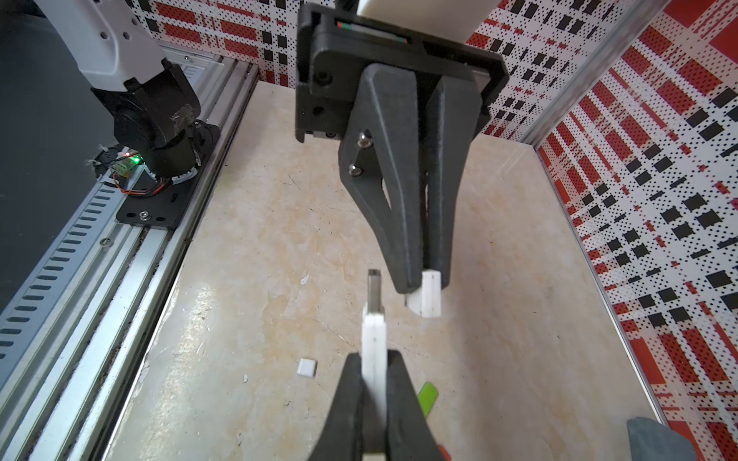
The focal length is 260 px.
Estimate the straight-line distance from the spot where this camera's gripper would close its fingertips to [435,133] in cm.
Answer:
9.0

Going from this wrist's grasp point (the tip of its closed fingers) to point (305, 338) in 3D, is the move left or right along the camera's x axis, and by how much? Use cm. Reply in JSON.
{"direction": "left", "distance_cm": 8.6}

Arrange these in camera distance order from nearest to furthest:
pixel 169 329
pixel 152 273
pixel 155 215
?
pixel 169 329
pixel 152 273
pixel 155 215

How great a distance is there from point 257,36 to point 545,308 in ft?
2.467

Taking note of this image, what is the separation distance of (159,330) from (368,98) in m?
0.356

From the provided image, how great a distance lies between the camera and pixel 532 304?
0.445m

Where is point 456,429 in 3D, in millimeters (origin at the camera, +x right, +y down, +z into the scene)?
(106, 236, 322)

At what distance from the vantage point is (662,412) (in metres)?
0.418

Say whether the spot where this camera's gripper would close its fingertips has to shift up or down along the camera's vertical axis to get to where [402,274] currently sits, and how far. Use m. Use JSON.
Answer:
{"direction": "up", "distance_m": 0.034}

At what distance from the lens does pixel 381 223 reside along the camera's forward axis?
0.124 metres

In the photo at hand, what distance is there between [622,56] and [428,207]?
73.8cm

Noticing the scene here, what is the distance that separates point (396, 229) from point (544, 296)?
0.479m

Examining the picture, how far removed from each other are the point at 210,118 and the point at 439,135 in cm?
52.3

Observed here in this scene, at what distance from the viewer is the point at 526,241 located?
0.517 m

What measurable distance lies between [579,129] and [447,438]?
0.684m

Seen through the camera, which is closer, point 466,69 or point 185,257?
point 466,69

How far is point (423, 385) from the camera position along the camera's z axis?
0.339 m

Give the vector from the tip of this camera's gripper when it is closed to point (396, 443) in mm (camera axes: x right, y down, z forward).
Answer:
(5, -3, -35)

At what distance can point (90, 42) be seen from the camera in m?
0.238

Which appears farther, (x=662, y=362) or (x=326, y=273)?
(x=662, y=362)

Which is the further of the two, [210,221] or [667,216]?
[667,216]

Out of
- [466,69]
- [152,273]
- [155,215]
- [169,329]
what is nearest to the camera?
[466,69]

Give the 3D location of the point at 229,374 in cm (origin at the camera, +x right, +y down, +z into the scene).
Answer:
(-16.3, 15.7, 29.5)

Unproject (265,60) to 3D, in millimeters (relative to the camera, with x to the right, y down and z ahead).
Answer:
(-242, -352, 585)

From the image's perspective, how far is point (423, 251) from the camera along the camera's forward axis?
105mm

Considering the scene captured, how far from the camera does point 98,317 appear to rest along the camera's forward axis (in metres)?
0.295

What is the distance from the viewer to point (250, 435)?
0.273 m
